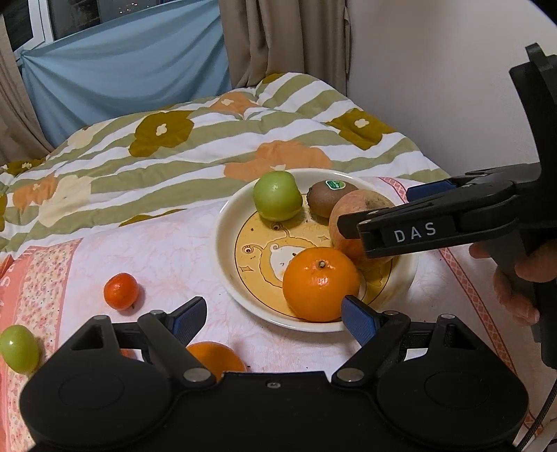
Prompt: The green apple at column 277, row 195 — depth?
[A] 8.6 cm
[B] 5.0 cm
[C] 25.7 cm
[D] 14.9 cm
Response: C

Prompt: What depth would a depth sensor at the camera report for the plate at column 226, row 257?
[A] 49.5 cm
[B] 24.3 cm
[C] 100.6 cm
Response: B

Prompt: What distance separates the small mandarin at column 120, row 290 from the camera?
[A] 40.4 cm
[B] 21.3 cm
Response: B

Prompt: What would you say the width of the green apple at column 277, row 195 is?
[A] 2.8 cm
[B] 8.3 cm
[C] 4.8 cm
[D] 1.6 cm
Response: C

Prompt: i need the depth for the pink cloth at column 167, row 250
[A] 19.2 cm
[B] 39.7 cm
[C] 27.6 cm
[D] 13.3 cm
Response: C

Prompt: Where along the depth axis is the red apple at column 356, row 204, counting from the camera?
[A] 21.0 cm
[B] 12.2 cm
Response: A

